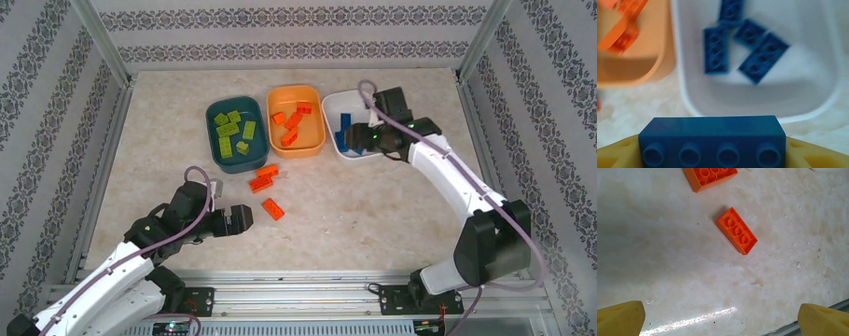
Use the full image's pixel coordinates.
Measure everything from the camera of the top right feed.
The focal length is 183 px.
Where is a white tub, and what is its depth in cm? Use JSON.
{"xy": [810, 33], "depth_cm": 21.7}
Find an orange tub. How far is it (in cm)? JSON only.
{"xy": [629, 68], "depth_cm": 29.2}
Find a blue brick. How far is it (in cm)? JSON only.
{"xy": [712, 151], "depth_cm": 7.5}
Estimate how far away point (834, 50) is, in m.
0.17
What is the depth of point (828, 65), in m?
0.18
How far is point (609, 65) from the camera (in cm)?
30.1
